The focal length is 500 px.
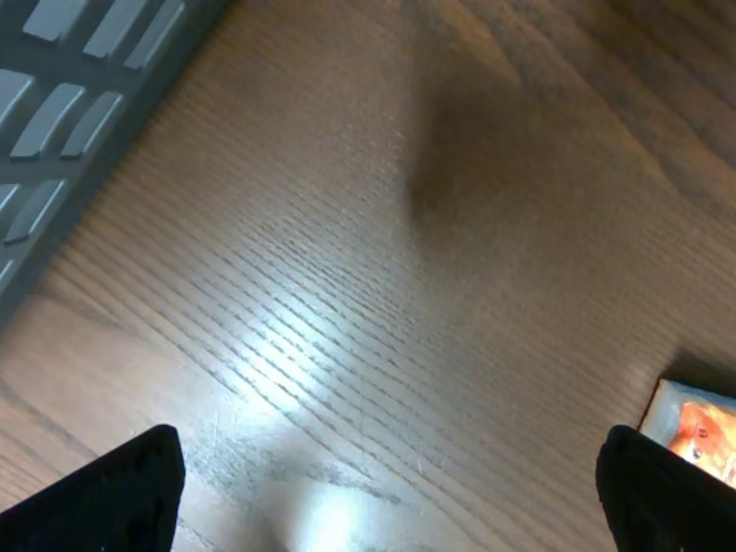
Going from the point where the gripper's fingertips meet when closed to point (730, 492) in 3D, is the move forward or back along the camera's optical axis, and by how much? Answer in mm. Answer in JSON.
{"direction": "back", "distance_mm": 29}

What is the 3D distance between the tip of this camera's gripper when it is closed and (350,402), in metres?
0.136

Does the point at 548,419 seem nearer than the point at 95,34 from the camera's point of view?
No

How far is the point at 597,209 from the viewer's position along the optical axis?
20.3 centimetres

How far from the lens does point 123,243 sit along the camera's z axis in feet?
0.739

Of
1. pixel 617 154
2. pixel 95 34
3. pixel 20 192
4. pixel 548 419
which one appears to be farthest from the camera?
pixel 548 419

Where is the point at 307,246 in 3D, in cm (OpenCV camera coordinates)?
(-2.6, -1.3, 21.8)

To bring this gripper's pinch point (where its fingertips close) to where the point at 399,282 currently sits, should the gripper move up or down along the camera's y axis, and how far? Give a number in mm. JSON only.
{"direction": "up", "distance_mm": 31}

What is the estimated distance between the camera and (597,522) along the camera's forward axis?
0.746 feet

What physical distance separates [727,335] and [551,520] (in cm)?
11.5

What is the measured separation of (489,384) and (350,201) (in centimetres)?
10.1

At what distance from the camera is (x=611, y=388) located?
0.216 meters

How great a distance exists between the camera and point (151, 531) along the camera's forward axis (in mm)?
88

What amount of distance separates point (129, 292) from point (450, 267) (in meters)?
0.145

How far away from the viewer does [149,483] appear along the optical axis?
0.087 metres

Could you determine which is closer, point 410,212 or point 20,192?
point 20,192

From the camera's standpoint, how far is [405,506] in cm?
23.5

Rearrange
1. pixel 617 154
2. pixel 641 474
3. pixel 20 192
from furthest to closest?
pixel 617 154, pixel 20 192, pixel 641 474

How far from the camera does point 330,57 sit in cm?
20.3

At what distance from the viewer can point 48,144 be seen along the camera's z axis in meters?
0.147

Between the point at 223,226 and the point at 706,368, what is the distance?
22.0cm

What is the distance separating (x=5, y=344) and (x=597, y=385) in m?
0.275

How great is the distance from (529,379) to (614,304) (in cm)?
4.9

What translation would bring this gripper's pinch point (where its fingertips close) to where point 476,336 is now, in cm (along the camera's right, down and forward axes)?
(4.5, -0.7, 12.2)

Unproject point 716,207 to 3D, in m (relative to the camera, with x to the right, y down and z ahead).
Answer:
(0.144, -0.028, 0.198)

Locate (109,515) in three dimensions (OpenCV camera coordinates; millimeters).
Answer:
(-38, 36, 75)
